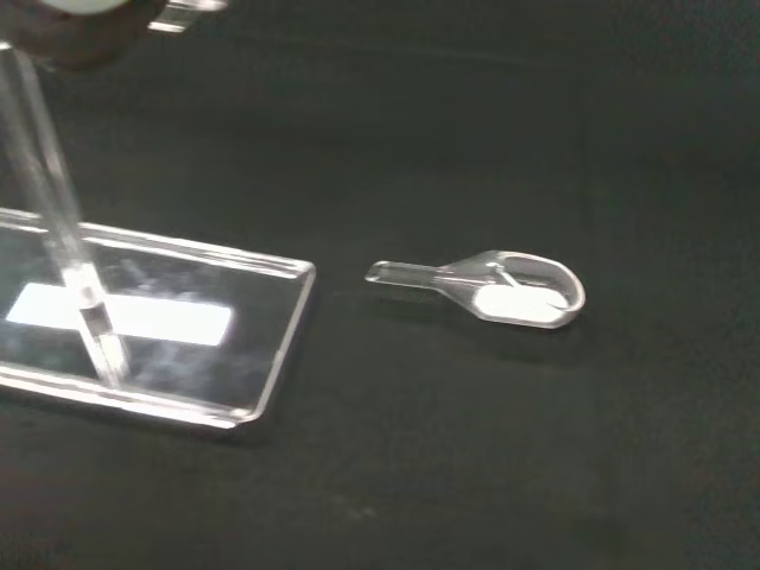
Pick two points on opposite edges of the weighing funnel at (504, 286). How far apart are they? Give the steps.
True size ≈ 10.9 cm
Endpoints: (369, 269), (585, 297)
Apparent size = √((585 - 369)² + (297 - 269)²) = 218 px
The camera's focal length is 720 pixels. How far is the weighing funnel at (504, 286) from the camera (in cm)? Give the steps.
Depth = focal length × true size / apparent size = 720 × 10.9 / 218 = 36.0 cm
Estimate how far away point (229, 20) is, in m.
0.555
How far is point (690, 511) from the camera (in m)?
0.301
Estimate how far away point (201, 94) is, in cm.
48.9
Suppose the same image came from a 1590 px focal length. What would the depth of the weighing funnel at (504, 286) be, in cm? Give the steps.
Depth = focal length × true size / apparent size = 1590 × 10.9 / 218 = 79.5 cm
